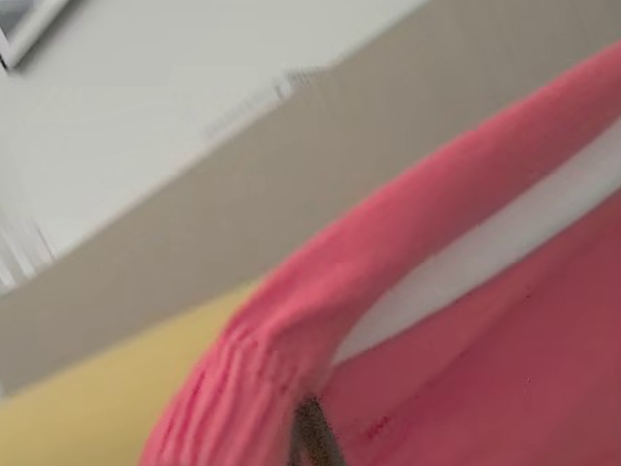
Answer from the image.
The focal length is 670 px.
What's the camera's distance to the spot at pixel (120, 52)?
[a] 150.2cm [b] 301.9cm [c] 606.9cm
[a] 150.2cm
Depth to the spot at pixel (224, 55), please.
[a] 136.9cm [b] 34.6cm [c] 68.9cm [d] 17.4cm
[a] 136.9cm
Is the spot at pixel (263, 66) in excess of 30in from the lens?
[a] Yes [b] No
[a] Yes
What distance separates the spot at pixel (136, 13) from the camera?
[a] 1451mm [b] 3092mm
[a] 1451mm
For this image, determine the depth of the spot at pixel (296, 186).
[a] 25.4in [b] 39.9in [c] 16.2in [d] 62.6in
[b] 39.9in
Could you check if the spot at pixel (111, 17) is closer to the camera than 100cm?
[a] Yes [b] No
[b] No
